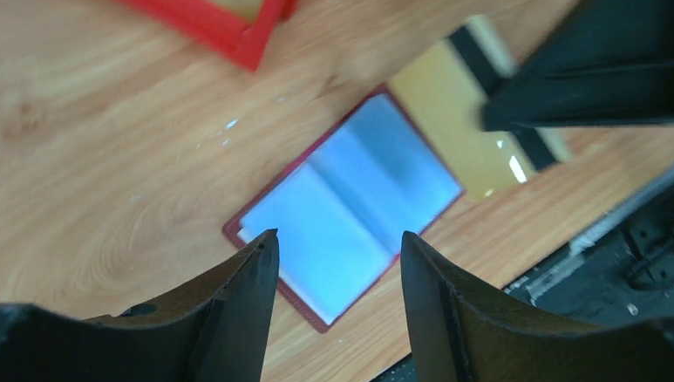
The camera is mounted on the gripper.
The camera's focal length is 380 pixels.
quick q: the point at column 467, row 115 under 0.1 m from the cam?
Nope
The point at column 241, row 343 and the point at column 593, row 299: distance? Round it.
0.32 m
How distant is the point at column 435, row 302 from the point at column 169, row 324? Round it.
0.06 m
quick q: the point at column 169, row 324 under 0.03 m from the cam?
Nope
